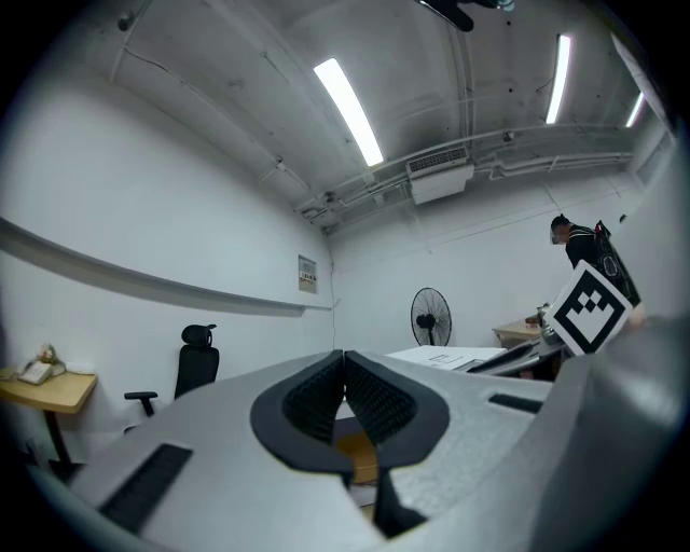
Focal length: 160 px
Which is at a greater distance from the camera, pixel (370, 318) or pixel (464, 308)? Pixel (370, 318)
Which is at a greater distance from the camera, pixel (236, 292) or pixel (345, 153)? Pixel (345, 153)
I want to know how far pixel (286, 329) is from the camera. 6.8 feet
Estimate depth: pixel (442, 294). 7.4 feet
